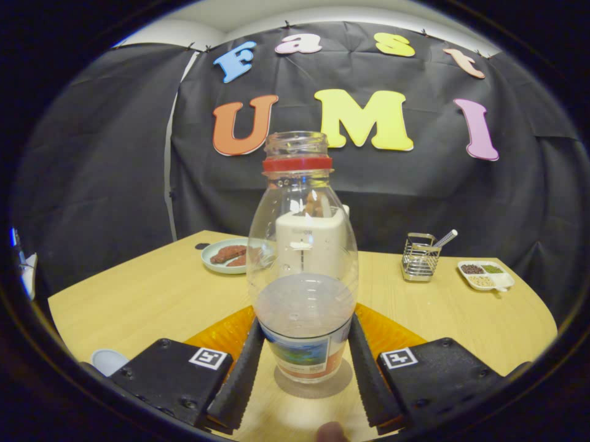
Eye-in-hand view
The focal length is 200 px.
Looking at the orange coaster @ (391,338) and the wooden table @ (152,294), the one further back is the wooden table.
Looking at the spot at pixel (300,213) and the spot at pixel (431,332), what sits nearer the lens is the spot at pixel (300,213).
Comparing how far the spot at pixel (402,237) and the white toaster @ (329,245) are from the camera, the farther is the spot at pixel (402,237).
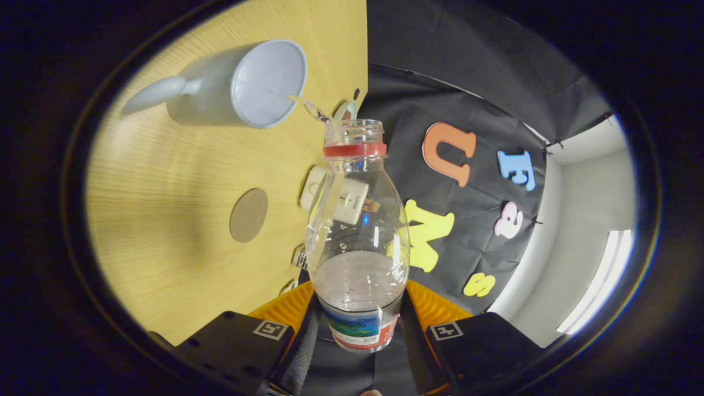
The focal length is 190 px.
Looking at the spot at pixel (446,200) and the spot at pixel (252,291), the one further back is the spot at pixel (446,200).
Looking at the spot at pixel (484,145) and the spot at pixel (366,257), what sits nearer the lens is the spot at pixel (366,257).
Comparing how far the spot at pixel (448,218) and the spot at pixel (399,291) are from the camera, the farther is the spot at pixel (448,218).
